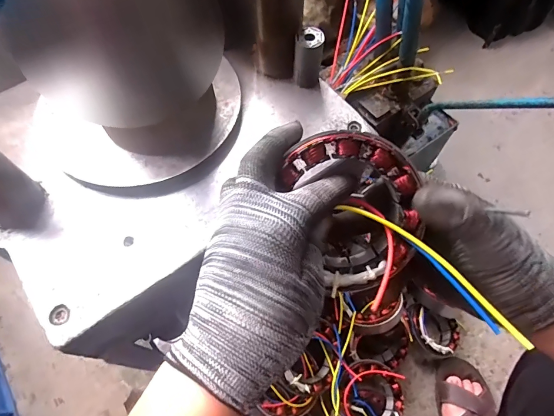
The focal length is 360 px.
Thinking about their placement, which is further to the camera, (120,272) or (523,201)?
(523,201)

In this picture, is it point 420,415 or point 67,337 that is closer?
point 67,337

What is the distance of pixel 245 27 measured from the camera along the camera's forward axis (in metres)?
0.56

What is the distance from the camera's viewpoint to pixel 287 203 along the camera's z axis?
22.8 centimetres

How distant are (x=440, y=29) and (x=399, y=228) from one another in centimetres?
127.7

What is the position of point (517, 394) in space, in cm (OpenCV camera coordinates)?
(27.3, 21.2, 41.0)

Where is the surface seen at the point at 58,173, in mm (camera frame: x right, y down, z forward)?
(-280, -44, 470)

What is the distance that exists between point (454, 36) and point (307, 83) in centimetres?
100.7

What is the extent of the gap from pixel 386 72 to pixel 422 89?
0.09 m

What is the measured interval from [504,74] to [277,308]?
129.2 centimetres

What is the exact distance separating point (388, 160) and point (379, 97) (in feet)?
1.41

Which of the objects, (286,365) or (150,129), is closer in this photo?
(286,365)

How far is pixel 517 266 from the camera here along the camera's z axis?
0.23m

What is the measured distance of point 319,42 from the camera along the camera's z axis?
475mm

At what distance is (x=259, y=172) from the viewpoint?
9.40 inches

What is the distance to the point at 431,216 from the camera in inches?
8.38

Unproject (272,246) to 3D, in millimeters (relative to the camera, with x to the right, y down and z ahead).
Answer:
(-3, 22, 208)

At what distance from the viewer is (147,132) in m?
0.46

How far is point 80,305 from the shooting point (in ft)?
1.30

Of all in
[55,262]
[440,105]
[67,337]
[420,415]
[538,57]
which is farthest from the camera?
[538,57]

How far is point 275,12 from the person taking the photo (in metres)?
0.46

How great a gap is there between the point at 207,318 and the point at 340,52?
1.893 feet

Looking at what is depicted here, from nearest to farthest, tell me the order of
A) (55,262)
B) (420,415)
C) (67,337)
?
(67,337), (55,262), (420,415)
